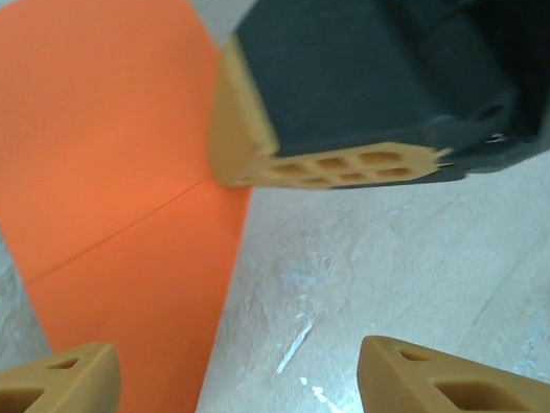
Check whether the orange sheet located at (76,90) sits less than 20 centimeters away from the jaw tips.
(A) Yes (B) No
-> A
